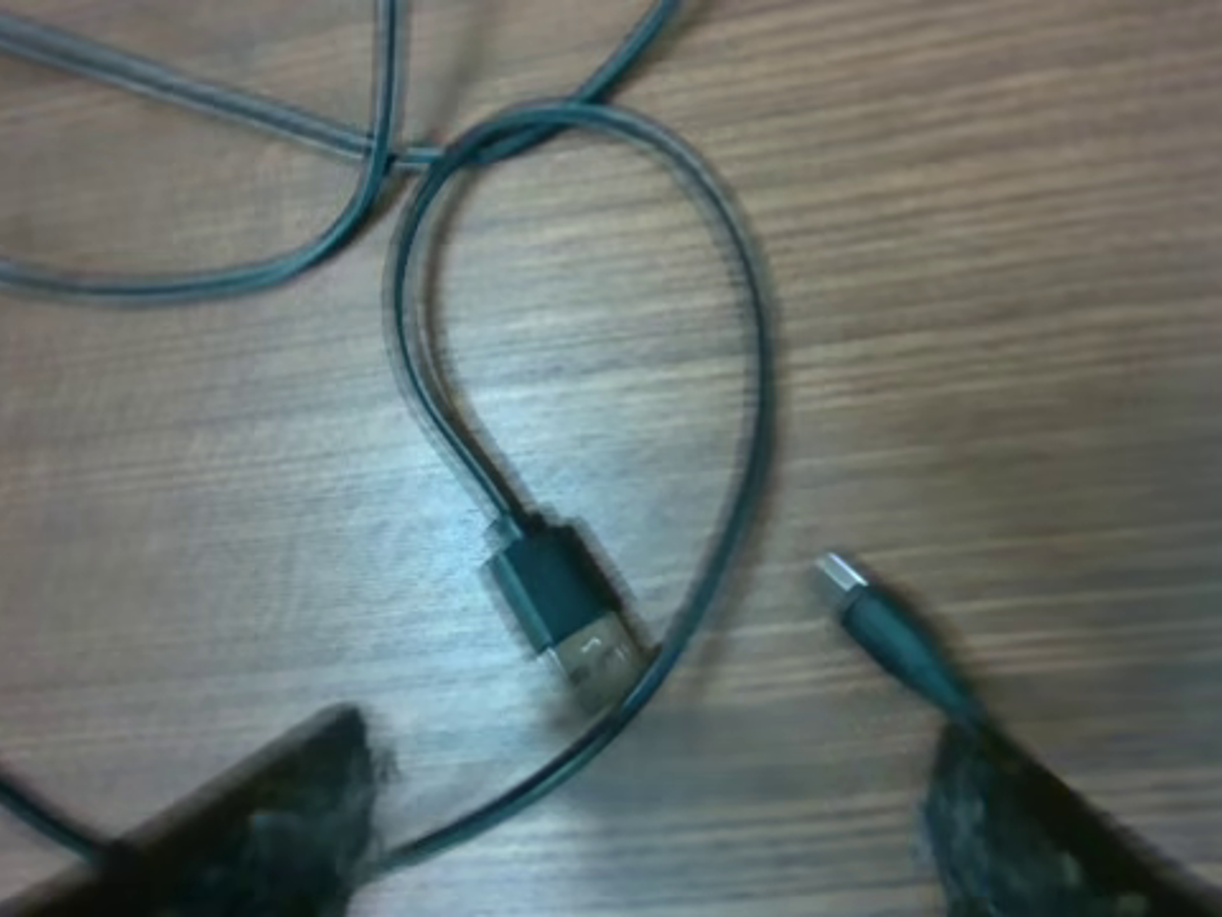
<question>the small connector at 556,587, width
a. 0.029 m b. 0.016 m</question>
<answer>b</answer>
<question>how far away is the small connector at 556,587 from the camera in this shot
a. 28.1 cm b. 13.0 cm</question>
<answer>b</answer>
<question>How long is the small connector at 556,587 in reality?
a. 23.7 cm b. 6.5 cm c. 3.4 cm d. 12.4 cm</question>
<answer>c</answer>
